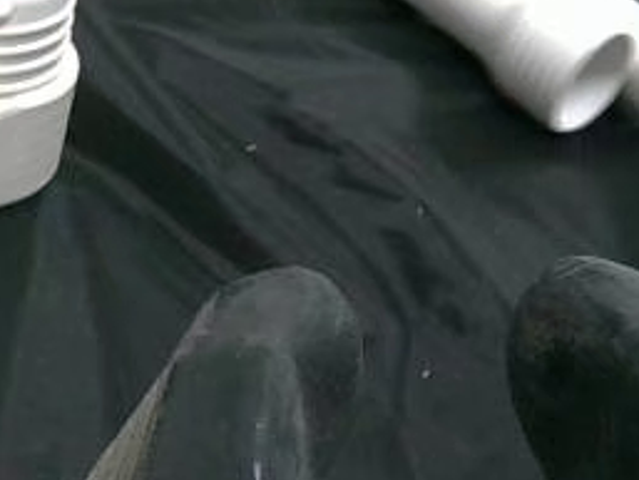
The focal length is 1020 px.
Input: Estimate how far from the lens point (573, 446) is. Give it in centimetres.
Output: 8.4
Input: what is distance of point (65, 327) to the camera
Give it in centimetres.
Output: 26.1
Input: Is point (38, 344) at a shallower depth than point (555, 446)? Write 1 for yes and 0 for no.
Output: 0
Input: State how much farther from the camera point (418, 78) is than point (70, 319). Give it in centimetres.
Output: 15.6
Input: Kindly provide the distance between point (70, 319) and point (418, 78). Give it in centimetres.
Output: 20.7
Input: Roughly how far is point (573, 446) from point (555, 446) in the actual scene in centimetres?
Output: 0.6
